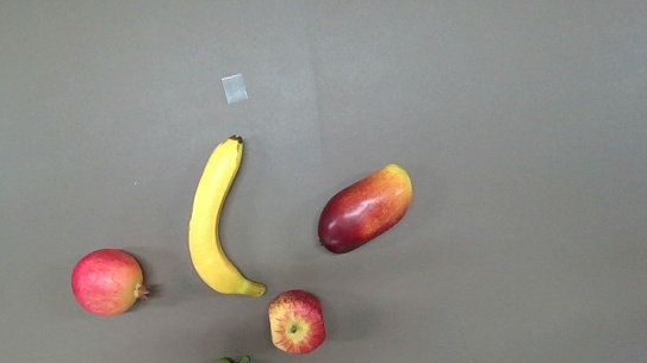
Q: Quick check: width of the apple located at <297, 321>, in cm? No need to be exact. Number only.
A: 6
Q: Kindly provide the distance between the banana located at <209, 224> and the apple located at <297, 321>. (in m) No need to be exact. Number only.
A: 0.15
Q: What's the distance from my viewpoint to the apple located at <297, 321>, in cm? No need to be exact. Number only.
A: 51
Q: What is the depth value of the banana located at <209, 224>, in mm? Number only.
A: 522
